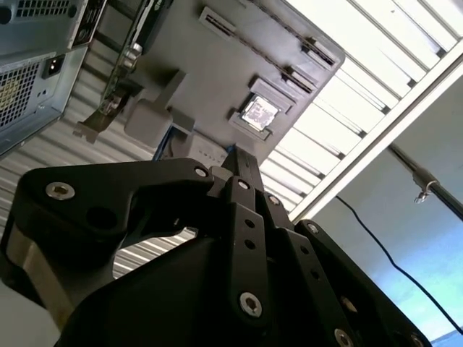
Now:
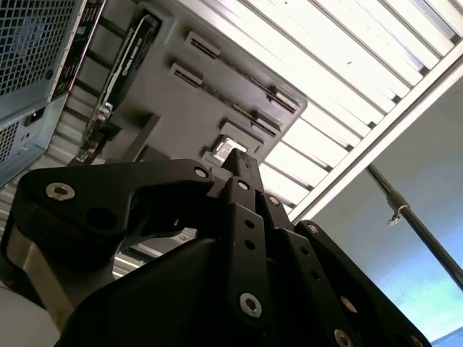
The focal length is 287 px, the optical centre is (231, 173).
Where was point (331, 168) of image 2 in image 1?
[365, 134]
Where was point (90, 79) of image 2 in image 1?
[110, 31]
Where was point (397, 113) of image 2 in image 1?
[439, 70]
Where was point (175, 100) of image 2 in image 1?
[203, 54]
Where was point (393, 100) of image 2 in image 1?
[437, 54]
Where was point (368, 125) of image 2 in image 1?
[408, 83]
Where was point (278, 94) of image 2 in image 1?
[316, 43]
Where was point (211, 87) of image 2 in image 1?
[244, 36]
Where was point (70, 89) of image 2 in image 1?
[90, 41]
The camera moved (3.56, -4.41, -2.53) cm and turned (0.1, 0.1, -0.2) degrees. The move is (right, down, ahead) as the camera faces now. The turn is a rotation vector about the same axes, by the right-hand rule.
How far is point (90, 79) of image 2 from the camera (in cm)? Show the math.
In image 1: (110, 31)
Lens distortion: small
Without the rotation = (110, 31) rotated by (-0.1, -0.1, 0.2) degrees = (110, 31)
Shift in y = 31 - 79 = -48 px
Pixels from centre = 31 - 173 = -142 px
Depth = (focal length × move down - pixels from centre × move ahead) / shift = (287 × (-4.41) - (-142) × (-2.53)) / (-48) = (-1265.67 - 359.26) / (-48) = -1624.93 / (-48) = 33.9 cm
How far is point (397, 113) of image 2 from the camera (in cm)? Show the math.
In image 1: (439, 70)
Lens distortion: small
Without the rotation = (439, 70) rotated by (-0.1, -0.1, 0.2) degrees = (438, 71)
Shift in y = 71 - 113 = -42 px
Pixels from centre = 71 - 173 = -102 px
Depth = (focal length × move down - pixels from centre × move ahead) / shift = (287 × (-4.41) - (-102) × (-2.53)) / (-42) = (-1265.67 - 258.06) / (-42) = -1523.73 / (-42) = 36.3 cm
